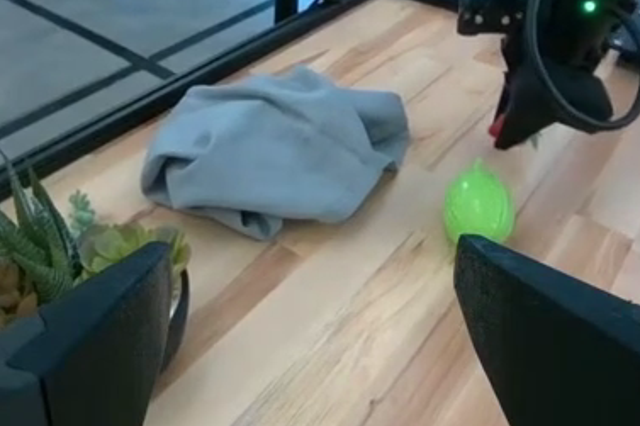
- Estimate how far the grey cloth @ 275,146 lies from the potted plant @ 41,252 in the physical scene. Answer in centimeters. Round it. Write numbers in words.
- Twenty centimetres
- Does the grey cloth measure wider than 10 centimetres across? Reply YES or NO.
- YES
